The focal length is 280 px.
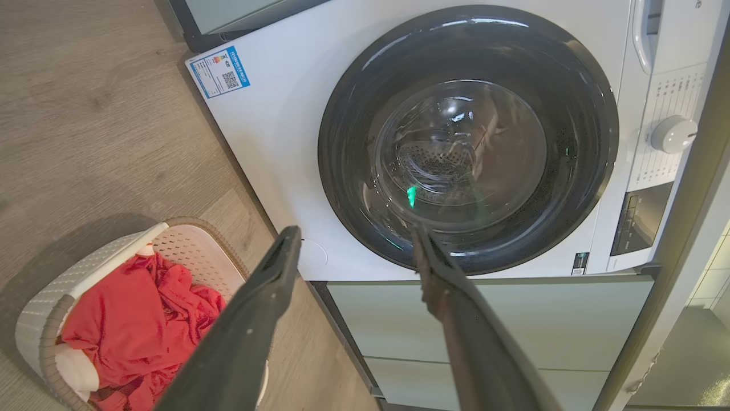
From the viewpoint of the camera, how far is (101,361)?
324mm

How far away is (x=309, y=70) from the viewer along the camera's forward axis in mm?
466

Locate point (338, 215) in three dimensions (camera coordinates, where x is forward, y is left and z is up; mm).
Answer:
(582, 53, -38)

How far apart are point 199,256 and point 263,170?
24.3cm

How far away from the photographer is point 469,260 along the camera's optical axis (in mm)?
568

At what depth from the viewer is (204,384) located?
0.056m

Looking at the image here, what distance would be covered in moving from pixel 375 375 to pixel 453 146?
1052 mm

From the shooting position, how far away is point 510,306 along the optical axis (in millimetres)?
692

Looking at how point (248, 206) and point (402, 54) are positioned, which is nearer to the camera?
point (402, 54)

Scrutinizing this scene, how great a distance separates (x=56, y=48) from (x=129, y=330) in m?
0.400

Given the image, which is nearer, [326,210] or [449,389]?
[326,210]

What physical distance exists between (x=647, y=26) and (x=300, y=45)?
475 millimetres

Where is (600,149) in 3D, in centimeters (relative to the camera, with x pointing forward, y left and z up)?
(39.0, -34.0, 6.8)

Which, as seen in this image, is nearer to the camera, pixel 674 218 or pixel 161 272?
pixel 161 272

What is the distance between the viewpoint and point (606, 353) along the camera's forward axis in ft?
2.285

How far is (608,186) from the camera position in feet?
1.477

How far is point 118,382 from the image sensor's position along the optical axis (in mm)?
339
